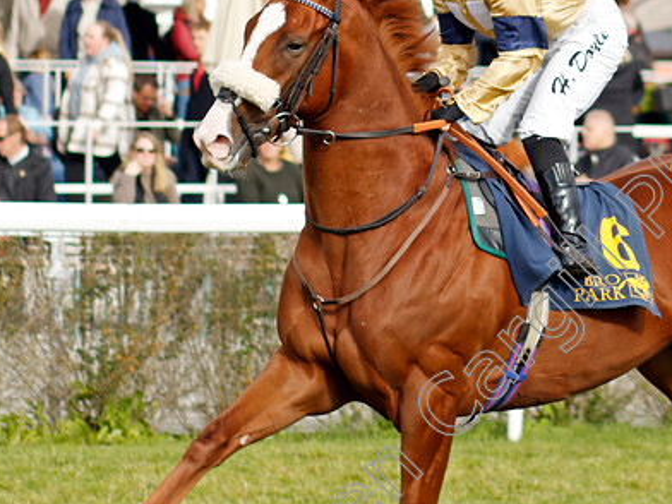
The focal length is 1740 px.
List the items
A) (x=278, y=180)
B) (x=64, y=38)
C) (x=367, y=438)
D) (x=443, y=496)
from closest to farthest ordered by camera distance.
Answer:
(x=443, y=496), (x=367, y=438), (x=278, y=180), (x=64, y=38)

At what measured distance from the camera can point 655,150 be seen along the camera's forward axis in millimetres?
13092

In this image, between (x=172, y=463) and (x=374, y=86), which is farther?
(x=172, y=463)

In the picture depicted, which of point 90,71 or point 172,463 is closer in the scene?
point 172,463

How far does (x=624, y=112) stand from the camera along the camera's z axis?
1124 centimetres

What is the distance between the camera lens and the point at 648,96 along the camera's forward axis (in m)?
13.6

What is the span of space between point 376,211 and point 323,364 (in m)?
0.43

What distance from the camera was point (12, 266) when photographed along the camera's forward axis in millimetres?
7715

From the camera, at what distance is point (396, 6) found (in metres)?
4.73

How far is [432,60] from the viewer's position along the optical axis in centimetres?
480

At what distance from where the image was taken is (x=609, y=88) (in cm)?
1109

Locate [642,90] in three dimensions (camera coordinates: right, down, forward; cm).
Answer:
(207, -110, 1165)

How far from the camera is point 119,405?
7.86 metres

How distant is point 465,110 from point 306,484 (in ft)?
8.50

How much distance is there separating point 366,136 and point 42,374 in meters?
3.57

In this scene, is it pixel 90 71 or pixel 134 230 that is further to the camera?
pixel 90 71

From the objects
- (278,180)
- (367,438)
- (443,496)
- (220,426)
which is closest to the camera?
(220,426)

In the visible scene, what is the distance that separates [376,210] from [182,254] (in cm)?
335

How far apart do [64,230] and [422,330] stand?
3.44m

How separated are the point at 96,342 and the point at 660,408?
2722mm

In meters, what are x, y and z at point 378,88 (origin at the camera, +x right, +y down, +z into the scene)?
(0.11, -0.44, 4.64)

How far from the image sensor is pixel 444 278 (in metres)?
4.62

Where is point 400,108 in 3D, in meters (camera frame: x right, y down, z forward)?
(0.17, -0.39, 4.70)
